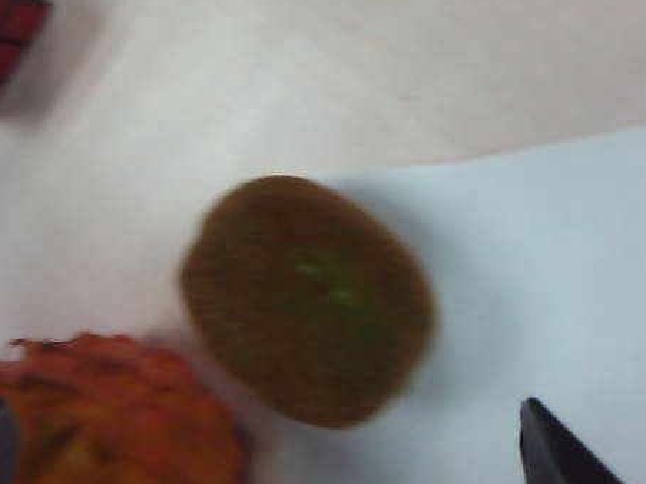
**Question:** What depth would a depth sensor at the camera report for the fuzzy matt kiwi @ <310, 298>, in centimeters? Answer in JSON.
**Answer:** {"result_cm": 16}

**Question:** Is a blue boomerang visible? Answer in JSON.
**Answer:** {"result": false}

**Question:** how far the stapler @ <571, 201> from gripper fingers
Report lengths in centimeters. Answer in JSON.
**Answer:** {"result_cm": null}

